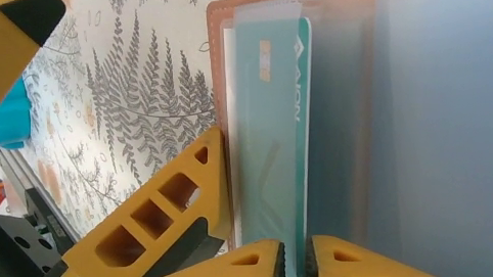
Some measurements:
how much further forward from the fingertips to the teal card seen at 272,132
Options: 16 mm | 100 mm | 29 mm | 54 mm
29 mm

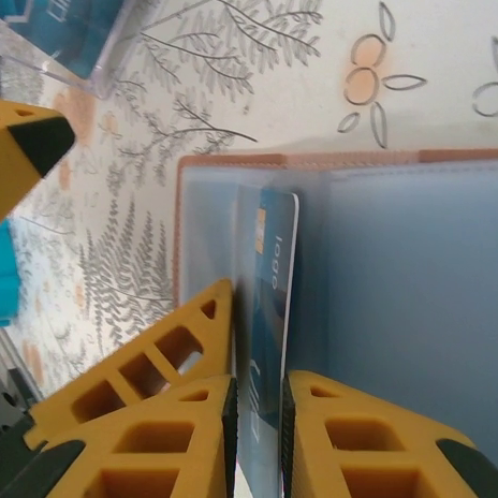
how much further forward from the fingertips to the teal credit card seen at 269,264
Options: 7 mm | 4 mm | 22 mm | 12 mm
22 mm

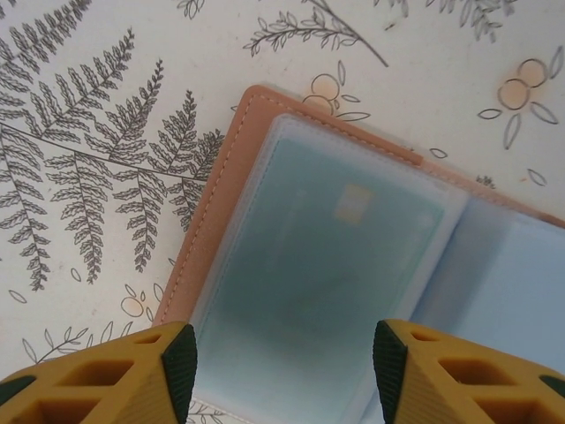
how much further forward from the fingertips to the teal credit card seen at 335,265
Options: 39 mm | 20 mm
20 mm

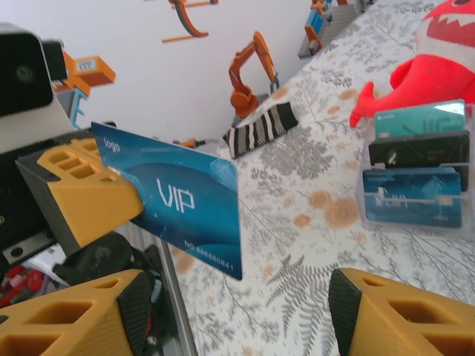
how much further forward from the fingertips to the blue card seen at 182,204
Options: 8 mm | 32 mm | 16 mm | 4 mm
32 mm

